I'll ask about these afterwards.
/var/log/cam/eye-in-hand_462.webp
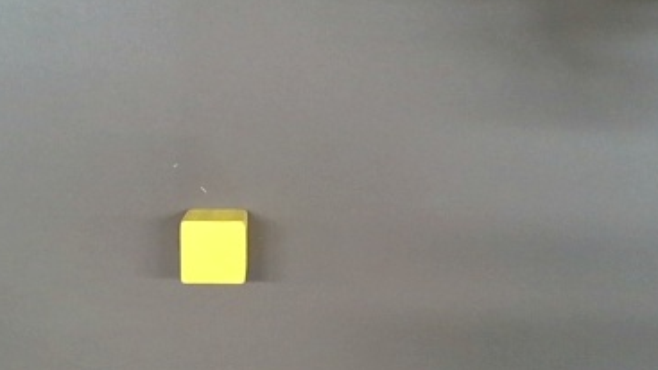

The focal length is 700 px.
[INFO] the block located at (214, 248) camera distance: 0.529 m.
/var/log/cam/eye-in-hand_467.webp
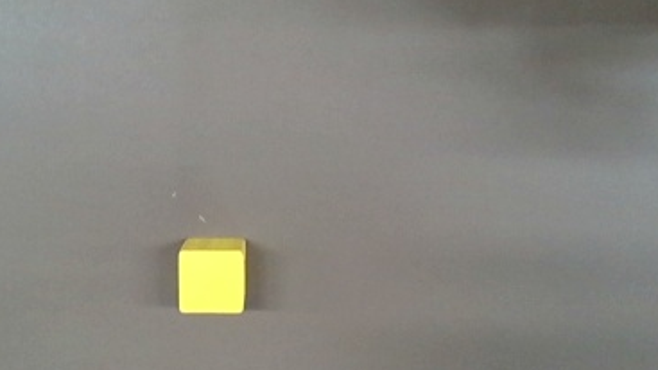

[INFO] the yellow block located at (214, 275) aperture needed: 0.052 m.
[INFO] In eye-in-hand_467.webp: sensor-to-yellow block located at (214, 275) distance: 0.531 m.
